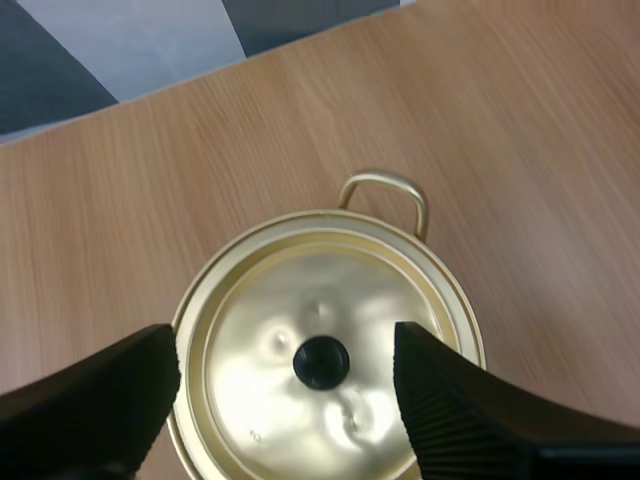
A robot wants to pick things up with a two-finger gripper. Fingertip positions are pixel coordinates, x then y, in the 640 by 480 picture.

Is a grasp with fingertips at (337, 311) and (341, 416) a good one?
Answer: Yes

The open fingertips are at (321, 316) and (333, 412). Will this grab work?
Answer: Yes

